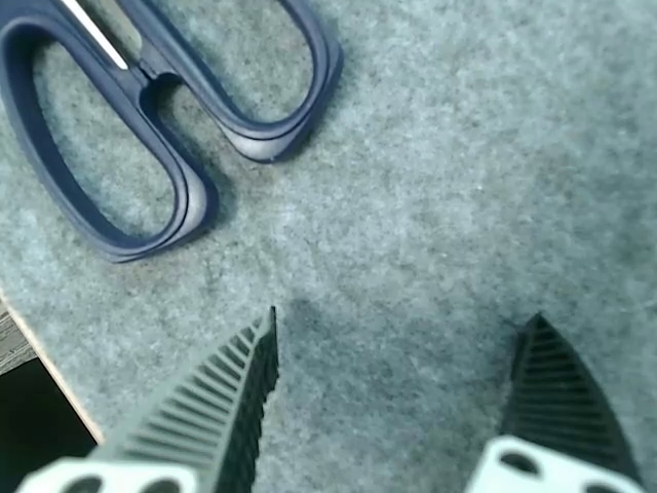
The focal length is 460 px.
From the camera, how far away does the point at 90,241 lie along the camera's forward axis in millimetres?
116

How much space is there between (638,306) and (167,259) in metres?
0.117

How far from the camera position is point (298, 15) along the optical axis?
0.336ft

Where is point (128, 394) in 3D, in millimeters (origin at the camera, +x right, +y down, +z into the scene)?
(-55, 41, 130)

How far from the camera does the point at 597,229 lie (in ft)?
0.358

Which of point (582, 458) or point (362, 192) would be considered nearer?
point (582, 458)

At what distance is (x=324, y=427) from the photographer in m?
0.124

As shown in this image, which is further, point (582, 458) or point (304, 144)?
point (304, 144)

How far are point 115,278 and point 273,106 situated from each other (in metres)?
0.063

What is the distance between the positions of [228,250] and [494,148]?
2.75 inches

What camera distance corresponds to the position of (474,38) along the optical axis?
10.6 centimetres

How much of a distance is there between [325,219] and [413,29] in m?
0.048

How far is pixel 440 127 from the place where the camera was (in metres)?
0.109

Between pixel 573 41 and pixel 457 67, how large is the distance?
26 millimetres

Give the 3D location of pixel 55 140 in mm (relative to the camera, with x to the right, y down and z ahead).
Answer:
(-70, -28, 121)

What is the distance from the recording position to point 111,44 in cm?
10.9

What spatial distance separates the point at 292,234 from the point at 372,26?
0.172ft

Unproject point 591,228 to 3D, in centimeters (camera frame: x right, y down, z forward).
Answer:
(6.2, -0.4, 10.9)

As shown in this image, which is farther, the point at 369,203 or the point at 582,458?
the point at 369,203

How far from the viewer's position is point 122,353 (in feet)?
0.421

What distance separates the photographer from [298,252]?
0.118 metres
